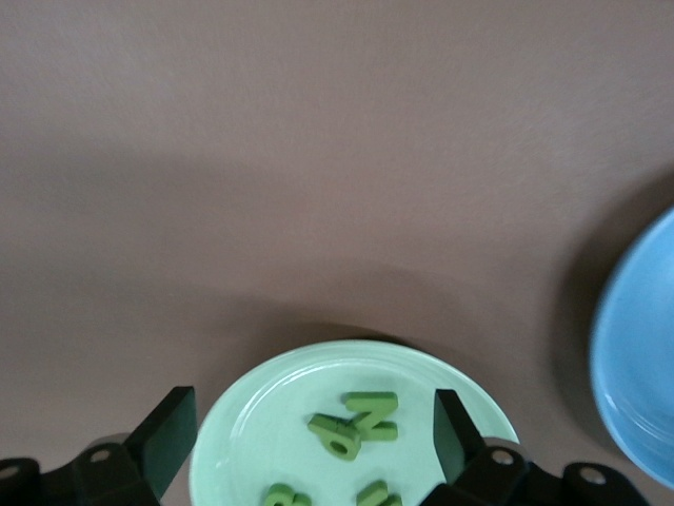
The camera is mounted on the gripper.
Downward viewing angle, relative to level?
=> 77 degrees
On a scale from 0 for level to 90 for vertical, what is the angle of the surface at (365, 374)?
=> 4 degrees
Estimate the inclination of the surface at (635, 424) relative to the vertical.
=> 60 degrees
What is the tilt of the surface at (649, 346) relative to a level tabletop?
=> 11 degrees
